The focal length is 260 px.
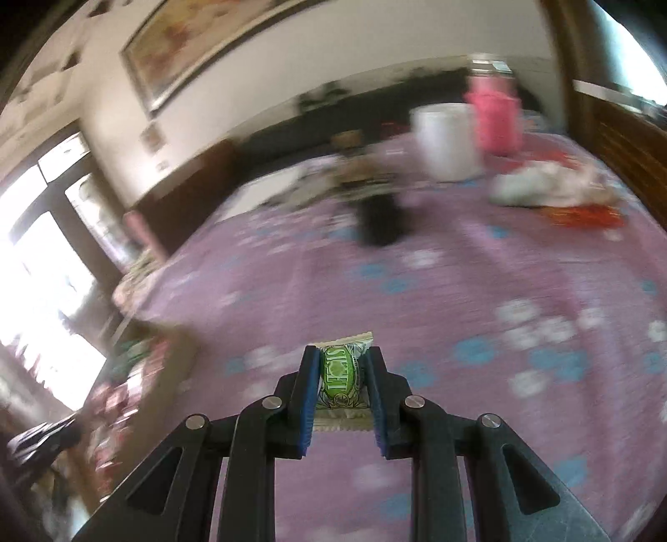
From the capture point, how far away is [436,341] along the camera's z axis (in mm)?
172

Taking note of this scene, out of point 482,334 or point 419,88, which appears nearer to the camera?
point 482,334

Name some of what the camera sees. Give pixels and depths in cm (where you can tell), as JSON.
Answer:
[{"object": "pale wall", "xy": [258, 95], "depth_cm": 132.2}, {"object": "framed painting", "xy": [199, 46]}]

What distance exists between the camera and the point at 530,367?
12.8 cm

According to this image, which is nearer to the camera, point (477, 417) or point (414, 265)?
point (477, 417)

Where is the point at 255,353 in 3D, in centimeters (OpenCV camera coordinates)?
(-7.9, 6.2, 22.4)

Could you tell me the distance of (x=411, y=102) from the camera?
40.57 inches

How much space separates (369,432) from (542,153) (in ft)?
1.53

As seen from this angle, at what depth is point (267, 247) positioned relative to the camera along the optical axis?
360 millimetres

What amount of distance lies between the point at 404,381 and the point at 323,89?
162.6 centimetres

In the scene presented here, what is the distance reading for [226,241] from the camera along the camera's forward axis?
438mm

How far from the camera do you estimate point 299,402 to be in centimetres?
7.7

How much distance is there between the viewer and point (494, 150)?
32.3cm

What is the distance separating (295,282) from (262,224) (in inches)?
8.25

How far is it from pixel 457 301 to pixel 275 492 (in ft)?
0.64

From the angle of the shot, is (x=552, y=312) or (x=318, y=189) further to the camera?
(x=318, y=189)

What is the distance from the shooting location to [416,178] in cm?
34.4

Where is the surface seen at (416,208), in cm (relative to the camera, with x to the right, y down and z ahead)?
(8.7, -8.9, 27.7)
